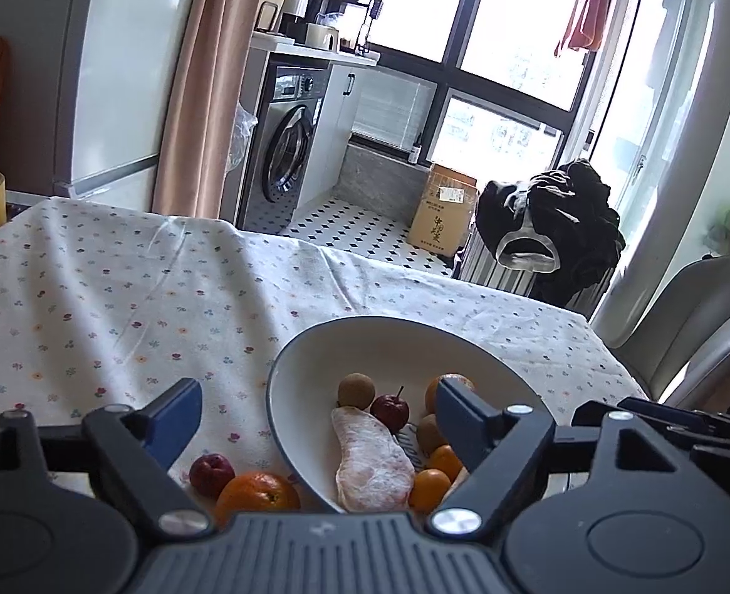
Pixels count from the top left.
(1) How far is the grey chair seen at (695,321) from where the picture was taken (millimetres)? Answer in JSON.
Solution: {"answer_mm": 996}
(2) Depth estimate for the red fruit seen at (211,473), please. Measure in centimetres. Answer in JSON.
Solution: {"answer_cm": 22}
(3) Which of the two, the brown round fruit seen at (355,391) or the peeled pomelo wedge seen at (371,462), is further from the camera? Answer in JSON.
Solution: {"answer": "brown round fruit"}
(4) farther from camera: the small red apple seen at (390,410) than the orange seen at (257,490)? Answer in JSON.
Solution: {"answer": true}
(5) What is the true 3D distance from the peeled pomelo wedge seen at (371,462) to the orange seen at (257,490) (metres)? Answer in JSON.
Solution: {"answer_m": 0.07}
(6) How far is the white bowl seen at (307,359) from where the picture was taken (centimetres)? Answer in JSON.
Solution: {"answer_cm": 31}
